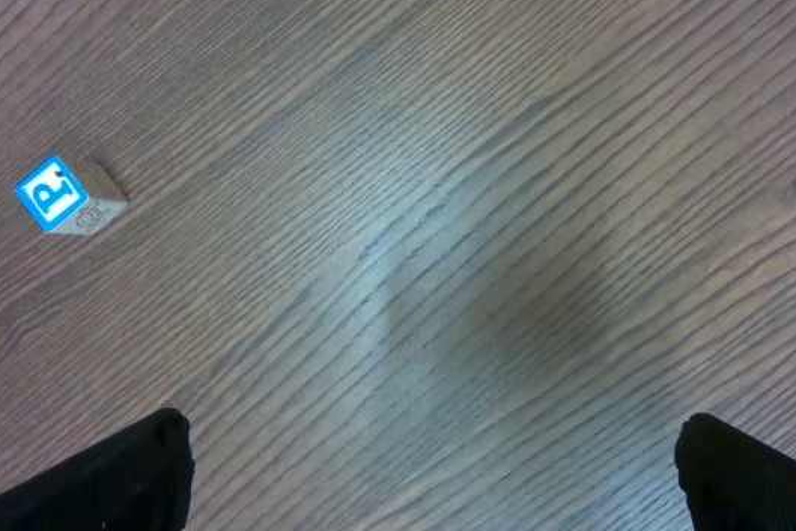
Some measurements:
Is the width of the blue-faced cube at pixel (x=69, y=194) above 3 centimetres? Yes.
